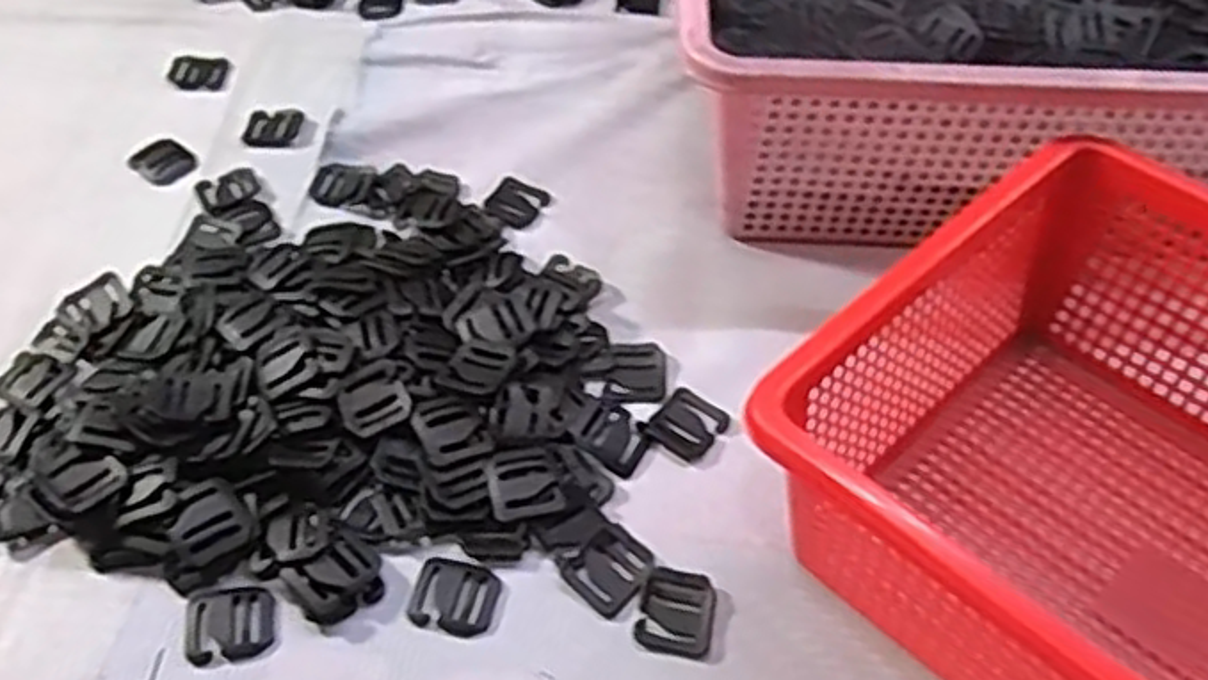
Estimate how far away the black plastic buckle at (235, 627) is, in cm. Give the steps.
Opposite edges: (184, 626), (276, 626)
Real size ≈ 3.7 cm
Apparent size = 276 - 184 = 92 px
Focal length ≈ 1030 px
Distance from the camera = focal length · real size / apparent size = 1030 · 3.7 / 92 = 41.4 cm
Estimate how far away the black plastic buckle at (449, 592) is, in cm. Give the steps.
Opposite edges: (413, 586), (497, 607)
Real size ≈ 3.5 cm
Apparent size = √((497 - 413)² + (607 - 586)²) = 87 px
Distance from the camera = focal length · real size / apparent size = 1030 · 3.5 / 87 = 41.4 cm
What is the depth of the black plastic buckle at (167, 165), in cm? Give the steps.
Opposite edges: (140, 176), (186, 148)
Real size ≈ 3.2 cm
Apparent size = √((186 - 140)² + (176 - 148)²) = 54 px
Distance from the camera = focal length · real size / apparent size = 1030 · 3.2 / 54 = 61.0 cm
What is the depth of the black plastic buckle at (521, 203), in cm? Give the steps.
Opposite edges: (537, 187), (503, 225)
Real size ≈ 2.9 cm
Apparent size = √((537 - 503)² + (225 - 187)²) = 51 px
Distance from the camera = focal length · real size / apparent size = 1030 · 2.9 / 51 = 58.6 cm
